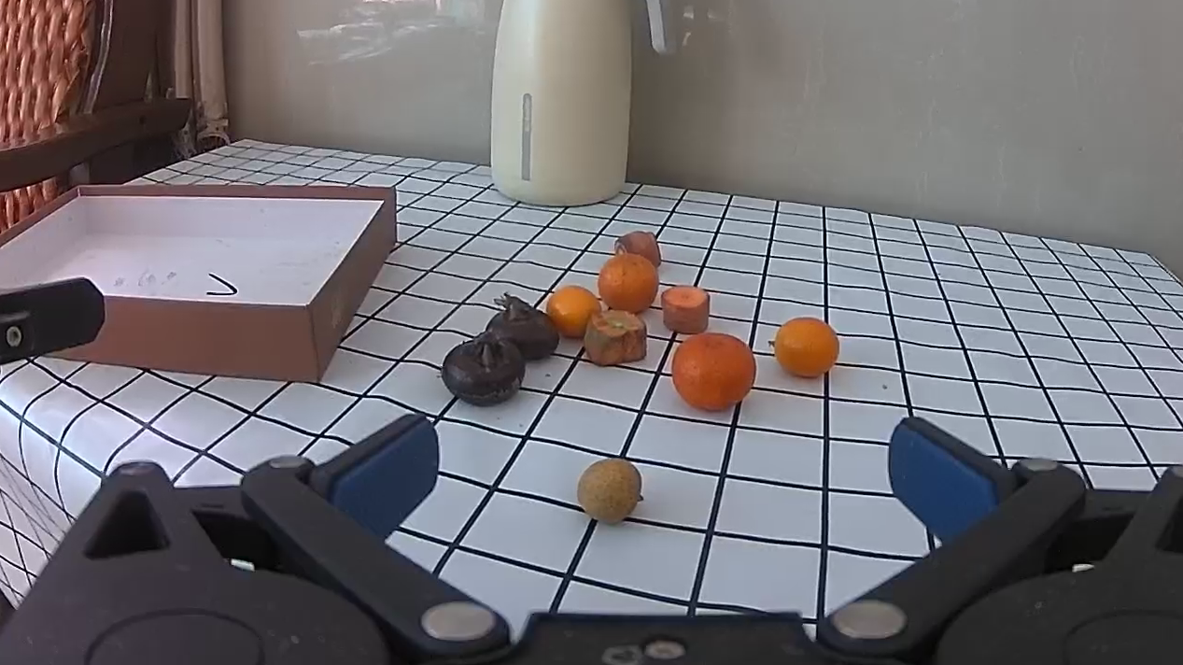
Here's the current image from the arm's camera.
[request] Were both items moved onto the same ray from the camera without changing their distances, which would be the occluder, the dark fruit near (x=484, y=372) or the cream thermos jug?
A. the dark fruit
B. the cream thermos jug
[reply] A
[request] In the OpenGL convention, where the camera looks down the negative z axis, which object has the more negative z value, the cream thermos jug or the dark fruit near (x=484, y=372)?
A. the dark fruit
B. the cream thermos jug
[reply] B
